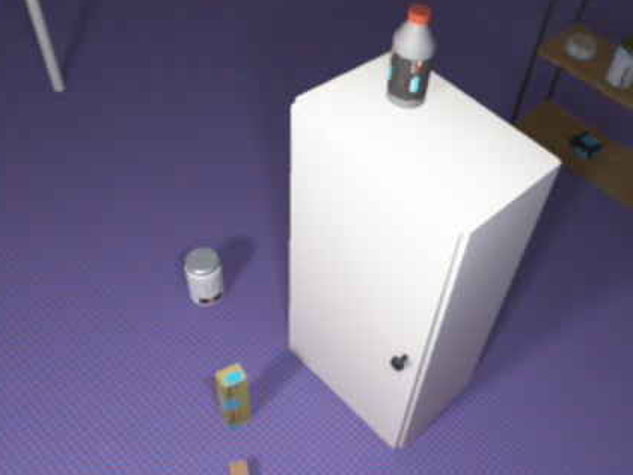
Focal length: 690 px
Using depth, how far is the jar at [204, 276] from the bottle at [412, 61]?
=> 0.76 m
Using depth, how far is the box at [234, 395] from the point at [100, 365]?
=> 0.35 m
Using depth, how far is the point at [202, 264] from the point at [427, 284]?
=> 0.68 m
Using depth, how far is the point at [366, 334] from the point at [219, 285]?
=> 0.48 m
